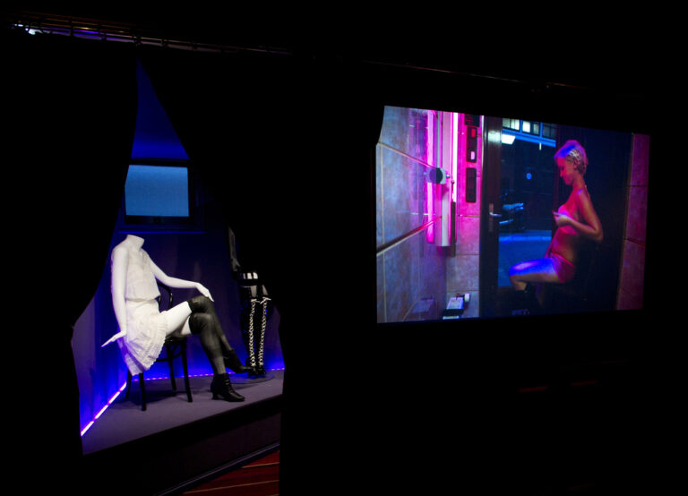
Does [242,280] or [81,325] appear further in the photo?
[242,280]

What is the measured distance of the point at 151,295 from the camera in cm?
287

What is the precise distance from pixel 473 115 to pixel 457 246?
2.94 ft

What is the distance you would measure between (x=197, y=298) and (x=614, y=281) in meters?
3.15

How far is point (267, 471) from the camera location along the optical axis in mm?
2613

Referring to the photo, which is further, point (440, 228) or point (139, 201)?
point (139, 201)

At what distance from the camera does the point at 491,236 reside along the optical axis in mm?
2775

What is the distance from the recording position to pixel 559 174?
113 inches

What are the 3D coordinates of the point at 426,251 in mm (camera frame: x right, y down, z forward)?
(543, 21, 2658)

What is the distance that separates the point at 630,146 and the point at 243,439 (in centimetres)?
356

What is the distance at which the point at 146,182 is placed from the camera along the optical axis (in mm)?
3371

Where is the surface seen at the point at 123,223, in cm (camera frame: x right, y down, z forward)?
(-183, -20, 337)

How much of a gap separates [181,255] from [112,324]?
0.77 m

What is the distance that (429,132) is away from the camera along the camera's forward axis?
2656mm

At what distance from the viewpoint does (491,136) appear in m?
2.76

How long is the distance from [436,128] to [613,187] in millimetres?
1479

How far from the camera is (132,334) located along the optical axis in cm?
263

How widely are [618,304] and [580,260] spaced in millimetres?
510

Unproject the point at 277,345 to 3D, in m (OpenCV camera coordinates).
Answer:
(-0.62, 0.90, 3.77)

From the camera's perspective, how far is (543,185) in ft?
9.27
